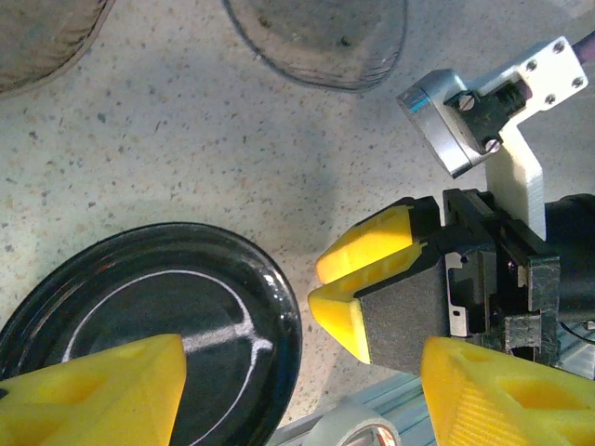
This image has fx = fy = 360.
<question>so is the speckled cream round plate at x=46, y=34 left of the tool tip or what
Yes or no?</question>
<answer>yes</answer>
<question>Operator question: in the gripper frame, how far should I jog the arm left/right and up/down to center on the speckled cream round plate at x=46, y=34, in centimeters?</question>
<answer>Move the gripper 10.8 cm to the left and 7.5 cm up.</answer>
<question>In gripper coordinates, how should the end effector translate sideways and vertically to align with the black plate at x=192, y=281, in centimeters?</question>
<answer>In the gripper's own frame, pointing the fingers straight at the black plate at x=192, y=281 calls for a shift of 5.8 cm to the left and 4.1 cm down.</answer>
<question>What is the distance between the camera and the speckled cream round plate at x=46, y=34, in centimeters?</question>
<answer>Roughly 14.9 cm from the viewpoint.</answer>
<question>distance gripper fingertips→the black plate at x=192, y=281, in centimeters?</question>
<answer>Distance is 11.2 cm.</answer>
